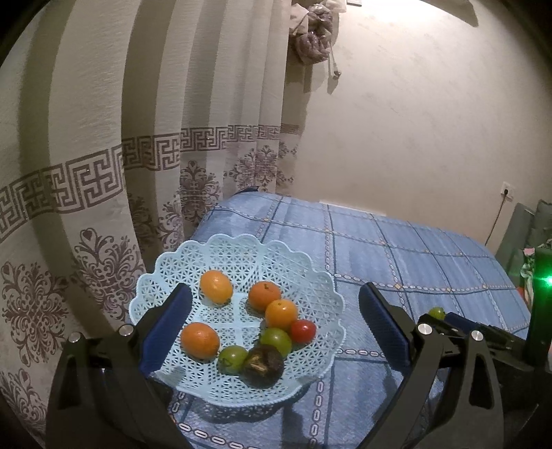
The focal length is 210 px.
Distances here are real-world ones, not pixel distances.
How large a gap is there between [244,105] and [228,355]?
585 millimetres

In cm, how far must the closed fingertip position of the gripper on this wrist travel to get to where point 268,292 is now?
10.9

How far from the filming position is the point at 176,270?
0.780 ft

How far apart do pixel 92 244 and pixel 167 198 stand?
0.440 ft

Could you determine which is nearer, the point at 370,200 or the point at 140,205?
the point at 140,205

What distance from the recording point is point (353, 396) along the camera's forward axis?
0.15 metres

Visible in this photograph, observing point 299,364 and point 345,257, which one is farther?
point 345,257

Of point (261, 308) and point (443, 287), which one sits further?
point (443, 287)

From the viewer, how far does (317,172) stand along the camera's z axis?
1.13 m

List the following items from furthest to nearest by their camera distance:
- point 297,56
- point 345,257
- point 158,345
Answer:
point 297,56 > point 345,257 > point 158,345

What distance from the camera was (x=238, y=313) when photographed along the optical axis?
235 mm

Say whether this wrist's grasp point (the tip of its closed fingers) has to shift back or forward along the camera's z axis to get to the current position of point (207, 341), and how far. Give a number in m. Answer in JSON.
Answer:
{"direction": "forward", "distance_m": 0.036}

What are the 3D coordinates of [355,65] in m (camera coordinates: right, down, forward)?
(0.426, -0.846, 0.818)

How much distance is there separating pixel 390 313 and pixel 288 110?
42.86 inches

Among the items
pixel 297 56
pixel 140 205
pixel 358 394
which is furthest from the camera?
pixel 297 56

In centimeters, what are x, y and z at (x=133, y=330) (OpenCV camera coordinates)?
(-5.6, 4.1, 6.4)

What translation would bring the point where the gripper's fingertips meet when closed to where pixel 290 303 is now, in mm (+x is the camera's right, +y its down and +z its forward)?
(18, 46, 86)

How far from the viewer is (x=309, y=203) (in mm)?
549

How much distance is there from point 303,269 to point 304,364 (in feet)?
0.40

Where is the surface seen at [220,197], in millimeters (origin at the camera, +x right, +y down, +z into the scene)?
(-123, -68, 471)

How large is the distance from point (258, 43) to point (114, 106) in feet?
1.75

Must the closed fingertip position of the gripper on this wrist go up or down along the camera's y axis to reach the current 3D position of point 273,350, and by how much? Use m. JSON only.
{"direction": "down", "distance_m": 0.070}

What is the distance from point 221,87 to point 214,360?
45.9cm

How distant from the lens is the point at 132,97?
0.656 ft

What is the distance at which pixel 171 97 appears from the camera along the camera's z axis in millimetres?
219

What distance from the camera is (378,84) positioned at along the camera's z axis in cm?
83.0

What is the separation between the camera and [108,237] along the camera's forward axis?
0.565 ft
